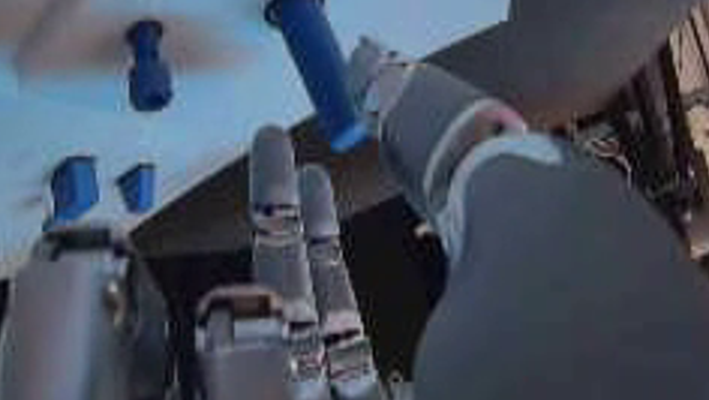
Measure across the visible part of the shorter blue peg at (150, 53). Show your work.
Actual size ≈ 2.3 cm
Edges: (150, 19), (150, 112)
Size in pixels = 112 − 19 = 93 px
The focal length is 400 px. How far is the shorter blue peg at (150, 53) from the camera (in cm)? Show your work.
Distance from the camera = focal length × actual size ÷ size in pixels = 400 × 2.3 ÷ 93 = 9.9 cm
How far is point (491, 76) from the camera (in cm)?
28.7
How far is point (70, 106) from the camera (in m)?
0.11
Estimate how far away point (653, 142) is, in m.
0.52
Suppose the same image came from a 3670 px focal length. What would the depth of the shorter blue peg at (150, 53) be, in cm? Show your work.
Distance from the camera = focal length × actual size ÷ size in pixels = 3670 × 2.3 ÷ 93 = 90.8 cm
